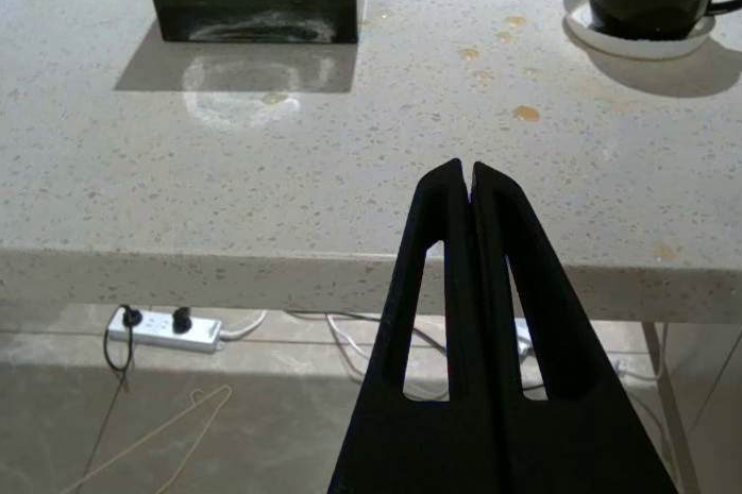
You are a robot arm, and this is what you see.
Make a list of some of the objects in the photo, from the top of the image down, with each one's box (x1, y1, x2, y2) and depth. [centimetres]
- white coaster: [566, 0, 715, 61]; 47.9 cm
- white power strip: [107, 308, 223, 354]; 133.3 cm

